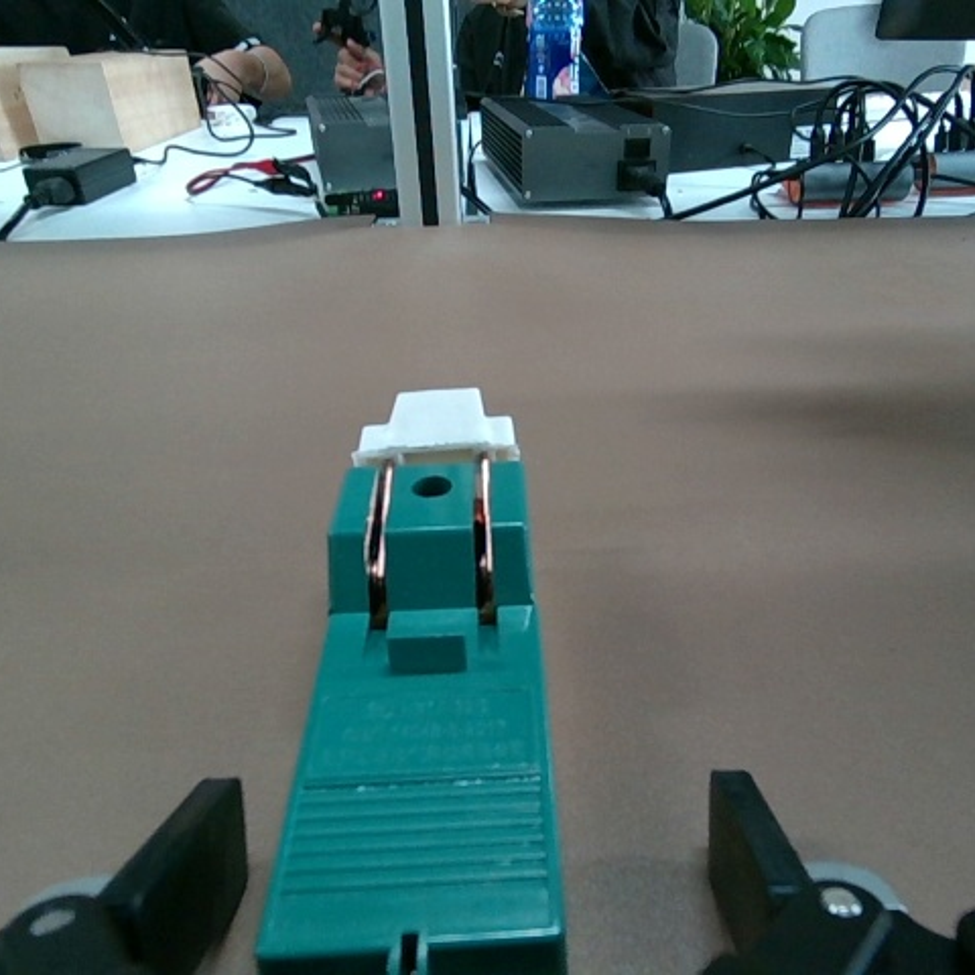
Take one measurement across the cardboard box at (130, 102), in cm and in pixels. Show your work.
Real span ≈ 20.3 cm
Opposite edges: (27, 102), (198, 102)
Span in pixels = 198 - 27 = 171 px
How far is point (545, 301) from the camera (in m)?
0.417
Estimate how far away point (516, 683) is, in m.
0.145
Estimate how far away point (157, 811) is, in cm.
15.9
